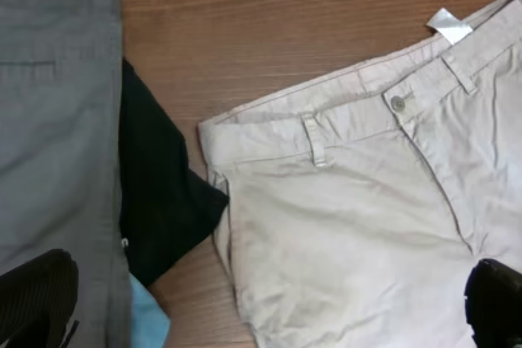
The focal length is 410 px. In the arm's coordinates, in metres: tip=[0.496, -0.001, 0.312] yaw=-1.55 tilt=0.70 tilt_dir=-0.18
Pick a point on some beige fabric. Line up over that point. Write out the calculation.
Beige fabric: at (483, 146)
Going straight down, the gripper lands at: (220, 232)
Offset right in the image ≈ 0.292 m
Offset up in the image ≈ 0.094 m
Image right, in the arm's axes = (cos(yaw), sin(yaw)) = (cos(-1.55), sin(-1.55)) = (0.021, -1.000)
Image up, in the arm's axes = (-sin(yaw), cos(yaw)) = (1.000, 0.021)
Move = offset right × image right + offset up × image up = 0.292 × (0.021, -1.000) + 0.094 × (1.000, 0.021) = (0.100, -0.290) m
Goal = tip + move = (0.496, -0.001) + (0.100, -0.290) = (0.596, -0.291) m
Distance to move = √(0.100² + (-0.290)²) = 0.307 m
Lined up to begin with (within 0.02 m)? 0.307 ≥ 0.02, so no
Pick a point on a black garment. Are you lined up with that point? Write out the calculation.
Black garment: at (173, 207)
Going straight down, the gripper lands at: (220, 232)
Offset right in the image ≈ -0.046 m
Offset up in the image ≈ 0.023 m
Image right, in the arm's axes = (cos(yaw), sin(yaw)) = (cos(-1.55), sin(-1.55)) = (0.021, -1.000)
Image up, in the arm's axes = (-sin(yaw), cos(yaw)) = (1.000, 0.021)
Move = offset right × image right + offset up × image up = -0.046 × (0.021, -1.000) + 0.023 × (1.000, 0.021) = (0.022, 0.046) m
Goal = tip + move = (0.496, -0.001) + (0.022, 0.046) = (0.518, 0.045) m
Distance to move = √(0.022² + 0.046²) = 0.051 m
Lined up (within 0.02 m)? 0.051 ≥ 0.02, so no
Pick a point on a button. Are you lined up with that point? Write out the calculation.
Button: at (398, 104)
Going straight down, the gripper lands at: (220, 232)
Offset right in the image ≈ 0.192 m
Offset up in the image ≈ 0.139 m
Image right, in the arm's axes = (cos(yaw), sin(yaw)) = (cos(-1.55), sin(-1.55)) = (0.021, -1.000)
Image up, in the arm's axes = (-sin(yaw), cos(yaw)) = (1.000, 0.021)
Move = offset right × image right + offset up × image up = 0.192 × (0.021, -1.000) + 0.139 × (1.000, 0.021) = (0.143, -0.189) m
Goal = tip + move = (0.496, -0.001) + (0.143, -0.189) = (0.639, -0.190) m
Distance to move = √(0.143² + (-0.189)²) = 0.237 m
Lined up (within 0.02 m)? 0.237 ≥ 0.02, so no
